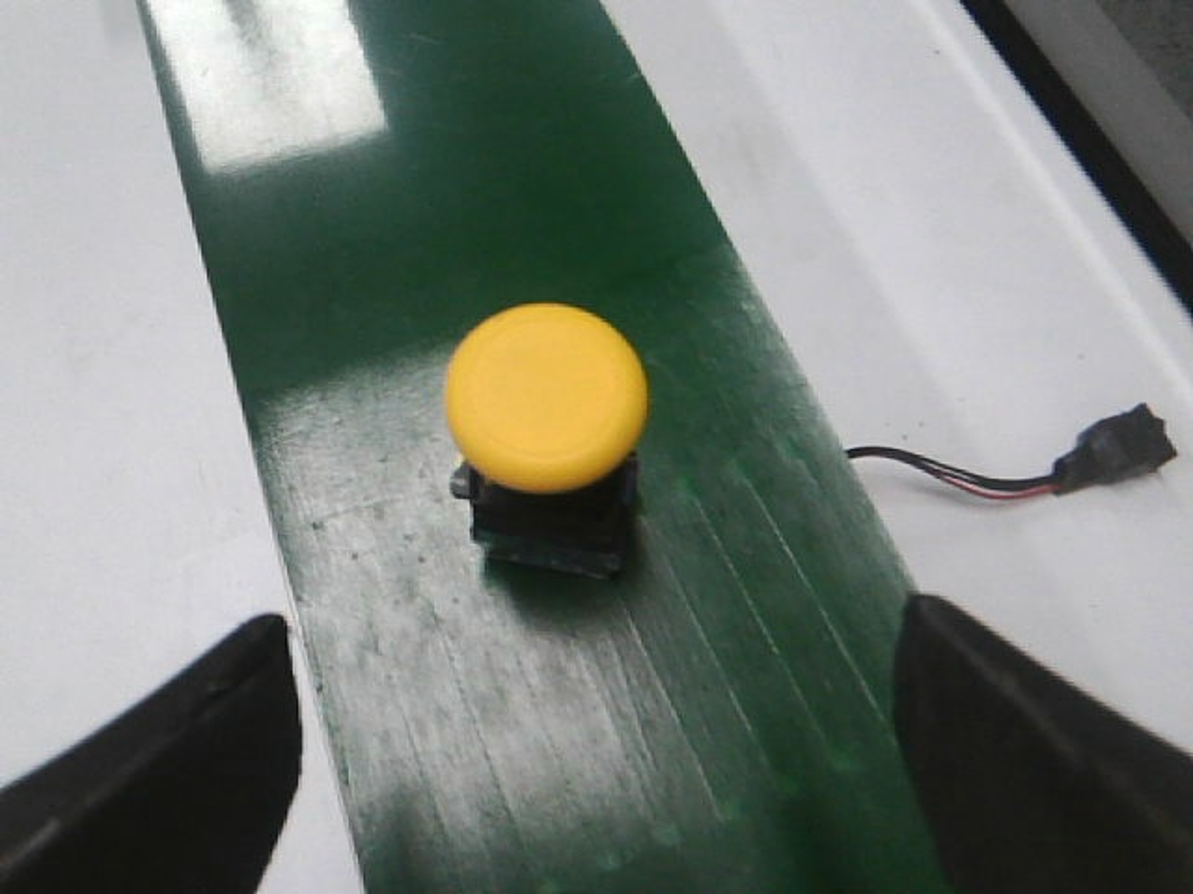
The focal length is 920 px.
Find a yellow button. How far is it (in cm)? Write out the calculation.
Position in the image: (545, 380)
Edge pixels: (446, 398), (647, 398)
Apparent size = 647 - 446 = 201 px
Actual size ≈ 3.6 cm
Depth = focal length * actual size / apparent size = 920 * 3.6 / 201 = 16.5 cm
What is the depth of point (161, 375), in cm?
32.4
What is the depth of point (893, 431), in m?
0.32
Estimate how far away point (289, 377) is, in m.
0.25
